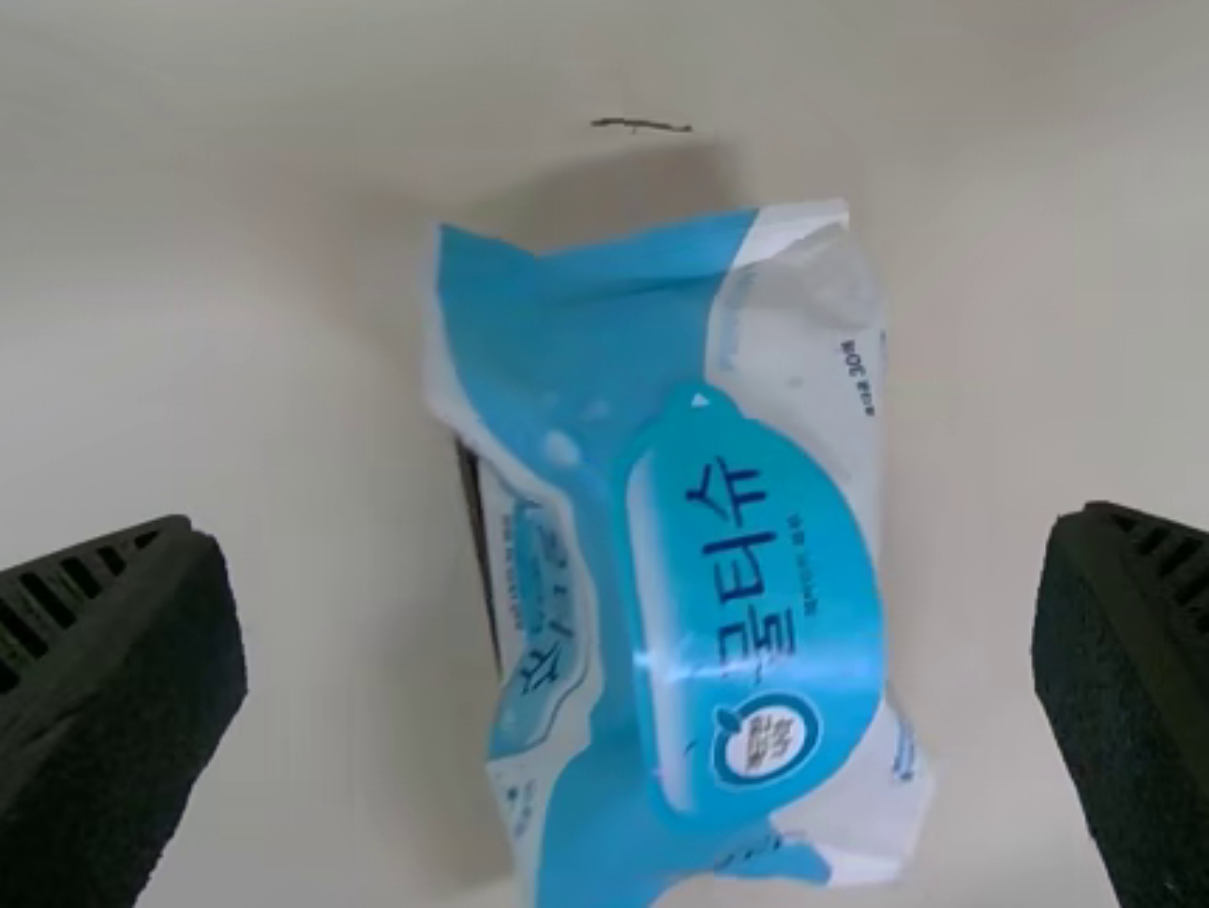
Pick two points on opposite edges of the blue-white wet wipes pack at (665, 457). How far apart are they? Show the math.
Physical size: about 11.6 cm
Opposite edges: (643, 234), (707, 872)
Size in the image = sqrt((707 - 643)^2 + (872 - 234)^2) = 641 px
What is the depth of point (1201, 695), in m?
0.086
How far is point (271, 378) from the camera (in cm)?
21.3
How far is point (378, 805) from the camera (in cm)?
22.1
